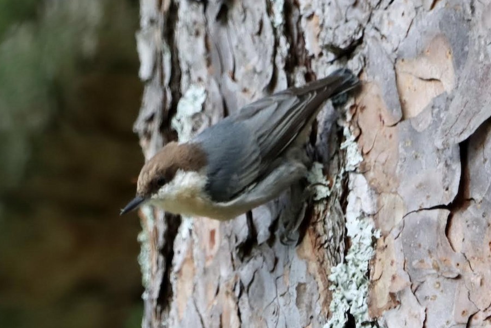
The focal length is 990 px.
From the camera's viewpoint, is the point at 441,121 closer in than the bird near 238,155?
Yes.
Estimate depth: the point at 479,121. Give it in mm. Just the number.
307
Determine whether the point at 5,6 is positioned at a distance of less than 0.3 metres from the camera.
No.
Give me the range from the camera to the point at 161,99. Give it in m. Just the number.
0.418
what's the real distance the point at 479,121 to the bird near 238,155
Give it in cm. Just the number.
9.8
